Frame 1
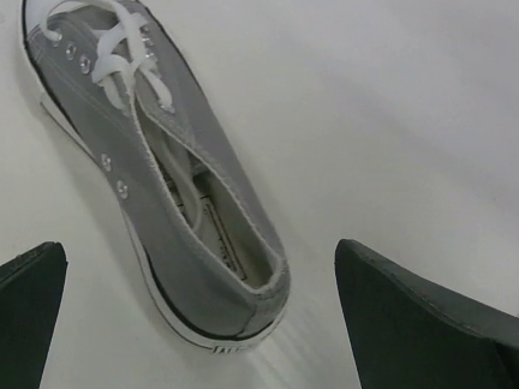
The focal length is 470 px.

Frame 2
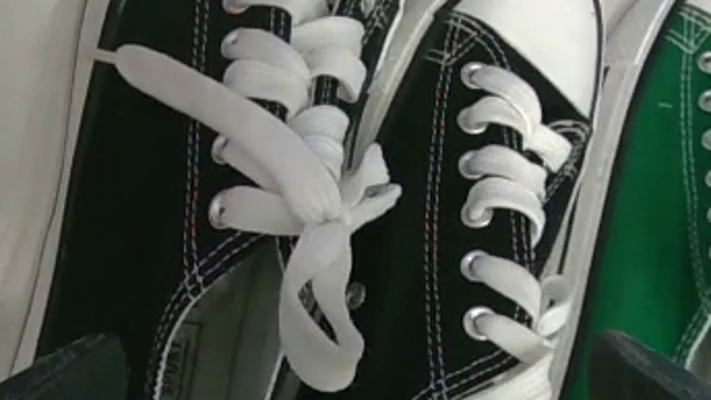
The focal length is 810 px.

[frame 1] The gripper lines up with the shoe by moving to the left.
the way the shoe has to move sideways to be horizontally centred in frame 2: left.
